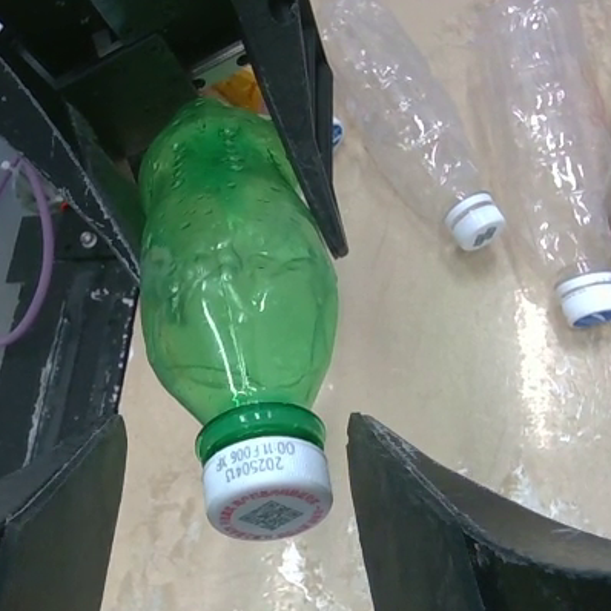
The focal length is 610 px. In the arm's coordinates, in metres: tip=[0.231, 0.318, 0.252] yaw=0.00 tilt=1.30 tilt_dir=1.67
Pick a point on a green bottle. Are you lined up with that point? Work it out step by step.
Green bottle: pixel (238, 278)
Going straight down, the gripper lands at: (233, 428)
Gap right in the picture ≈ 0.003 m
Gap up in the picture ≈ 0.037 m
Picture right, in the arm's axes = (cos(yaw), sin(yaw)) = (cos(0.00), sin(0.00)) = (1.000, 0.000)
Picture up, in the arm's axes = (-sin(yaw), cos(yaw)) = (0.000, 1.000)
Move = gap right × picture right + gap up × picture up = 0.003 × (1.000, 0.000) + 0.037 × (0.000, 1.000) = (0.003, 0.037) m
New position = tip + move = (0.231, 0.318) + (0.003, 0.037) = (0.234, 0.355) m
Length of the move = √(0.003² + 0.037²) = 0.037 m
Lined up (within 0.02 m)? 0.037 ≥ 0.02, so no
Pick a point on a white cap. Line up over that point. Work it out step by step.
White cap: pixel (266, 484)
Going straight down, the gripper lands at: (233, 428)
Gap right in the picture ≈ 0.012 m
Gap up in the picture ≈ -0.017 m
Picture right, in the arm's axes = (cos(yaw), sin(yaw)) = (cos(0.00), sin(0.00)) = (1.000, 0.000)
Picture up, in the arm's axes = (-sin(yaw), cos(yaw)) = (0.000, 1.000)
Move = gap right × picture right + gap up × picture up = 0.012 × (1.000, 0.000) + (-0.017) × (0.000, 1.000) = (0.012, -0.017) m
New position = tip + move = (0.231, 0.318) + (0.012, -0.017) = (0.243, 0.301) m
Length of the move = √(0.012² + (-0.017)²) = 0.021 m
Lined up already (within 0.02 m)? 0.021 ≥ 0.02, so no
